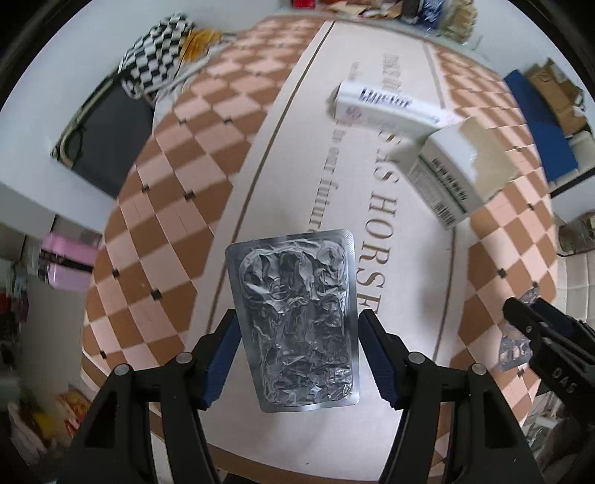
Q: Is there a long white box in view?
A: Yes.
